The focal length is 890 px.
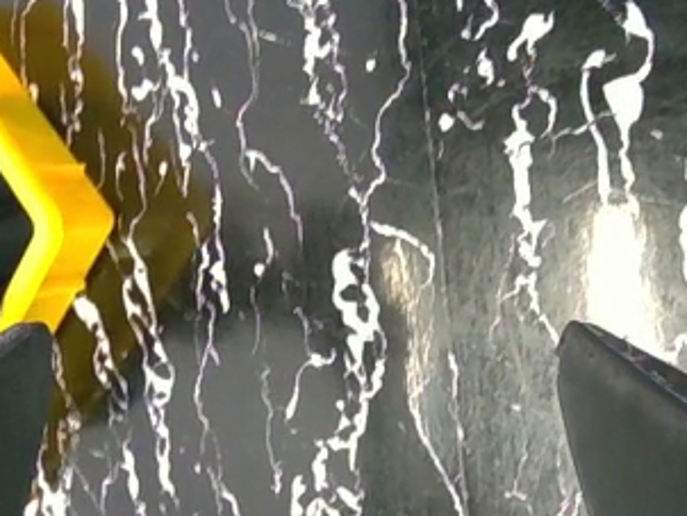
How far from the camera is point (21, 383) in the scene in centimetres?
13.5

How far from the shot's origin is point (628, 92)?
1.126 ft

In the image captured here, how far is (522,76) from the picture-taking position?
0.368 m

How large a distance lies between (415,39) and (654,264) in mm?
143

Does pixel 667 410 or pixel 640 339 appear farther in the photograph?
pixel 640 339

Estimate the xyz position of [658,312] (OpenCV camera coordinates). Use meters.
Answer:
(0.121, 0.021, 0.347)

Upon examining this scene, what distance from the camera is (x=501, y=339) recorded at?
1.278 ft

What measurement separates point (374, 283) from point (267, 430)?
113 millimetres

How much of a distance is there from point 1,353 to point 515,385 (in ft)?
0.953

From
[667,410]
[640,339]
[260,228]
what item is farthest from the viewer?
[260,228]

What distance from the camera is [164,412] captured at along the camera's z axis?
21.02 inches

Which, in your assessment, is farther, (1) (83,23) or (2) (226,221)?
(1) (83,23)

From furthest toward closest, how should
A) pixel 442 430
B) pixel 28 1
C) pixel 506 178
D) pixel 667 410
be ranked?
pixel 28 1 > pixel 442 430 > pixel 506 178 > pixel 667 410

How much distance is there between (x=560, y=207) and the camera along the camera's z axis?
36.6 centimetres

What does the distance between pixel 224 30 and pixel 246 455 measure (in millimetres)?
232

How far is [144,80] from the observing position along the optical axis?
510mm

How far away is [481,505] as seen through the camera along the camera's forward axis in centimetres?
40.7

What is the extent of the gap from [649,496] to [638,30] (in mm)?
262

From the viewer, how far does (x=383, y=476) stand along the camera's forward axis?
1.439 ft

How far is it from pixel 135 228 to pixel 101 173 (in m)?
0.045

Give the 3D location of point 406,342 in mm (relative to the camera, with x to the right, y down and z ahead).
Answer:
(29, 39, 420)

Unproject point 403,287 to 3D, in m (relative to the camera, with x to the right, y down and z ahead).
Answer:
(0.028, 0.014, 0.418)

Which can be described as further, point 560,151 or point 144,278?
point 144,278
